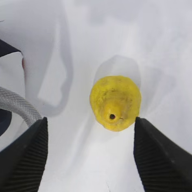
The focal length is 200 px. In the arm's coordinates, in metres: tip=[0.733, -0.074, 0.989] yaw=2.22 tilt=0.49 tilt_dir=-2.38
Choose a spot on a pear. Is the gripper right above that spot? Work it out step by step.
Pear: at (115, 103)
Spot straight below the gripper: (94, 117)
Gap right in the image ≈ 0.023 m
Gap up in the image ≈ 0.017 m
Image right, in the arm's axes = (cos(yaw), sin(yaw)) = (cos(2.22), sin(2.22)) = (-0.605, 0.797)
Image up, in the arm's axes = (-sin(yaw), cos(yaw)) = (-0.797, -0.605)
Move = gap right × image right + gap up × image up = 0.023 × (-0.605, 0.797) + 0.017 × (-0.797, -0.605) = (-0.027, 0.008) m
New position = tip + move = (0.733, -0.074) + (-0.027, 0.008) = (0.706, -0.066) m
Length of the move = √((-0.027)² + 0.008²) = 0.028 m
Lined up (within 0.02 m)? 0.028 ≥ 0.02, so no
